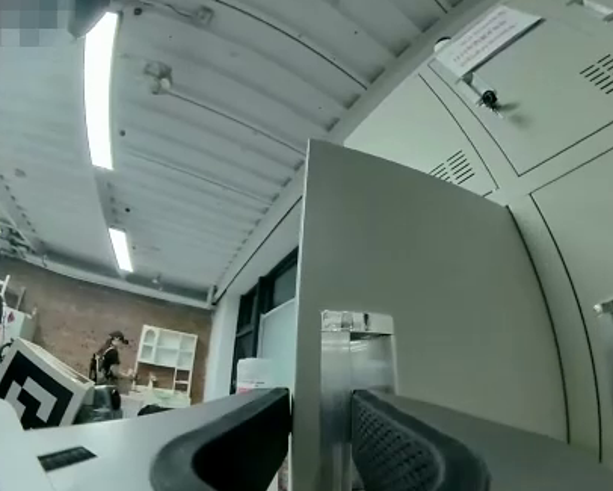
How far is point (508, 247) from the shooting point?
0.16 m

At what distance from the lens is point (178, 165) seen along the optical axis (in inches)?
81.33

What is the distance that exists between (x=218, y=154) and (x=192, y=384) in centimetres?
401.0

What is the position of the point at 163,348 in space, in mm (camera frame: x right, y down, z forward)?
(-2736, 1851, 3672)

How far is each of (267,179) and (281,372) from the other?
77.65 inches

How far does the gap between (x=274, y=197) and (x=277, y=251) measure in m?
0.70

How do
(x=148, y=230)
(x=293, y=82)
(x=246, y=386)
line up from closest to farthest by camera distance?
(x=246, y=386)
(x=293, y=82)
(x=148, y=230)

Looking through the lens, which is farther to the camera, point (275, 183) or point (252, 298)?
point (252, 298)

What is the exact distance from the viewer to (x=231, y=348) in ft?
11.80

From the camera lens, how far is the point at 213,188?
2.33 m

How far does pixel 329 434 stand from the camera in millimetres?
84

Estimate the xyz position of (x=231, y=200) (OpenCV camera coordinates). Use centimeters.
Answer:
(-81.7, -50.7, 248.0)

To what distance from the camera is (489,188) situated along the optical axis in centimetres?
25.8

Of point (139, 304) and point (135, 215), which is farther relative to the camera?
point (139, 304)

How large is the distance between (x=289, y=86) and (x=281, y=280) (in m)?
2.21

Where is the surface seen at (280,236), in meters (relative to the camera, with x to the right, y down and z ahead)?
(-0.293, -0.103, 2.543)

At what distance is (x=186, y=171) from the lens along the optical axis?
2.13 meters

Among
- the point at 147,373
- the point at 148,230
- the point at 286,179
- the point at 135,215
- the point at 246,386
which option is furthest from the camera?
the point at 147,373

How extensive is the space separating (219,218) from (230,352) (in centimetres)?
231.1

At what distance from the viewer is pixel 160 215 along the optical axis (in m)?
2.68

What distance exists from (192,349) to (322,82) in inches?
181.57

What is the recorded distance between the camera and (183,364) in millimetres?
3687

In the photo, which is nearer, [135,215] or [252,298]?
[135,215]
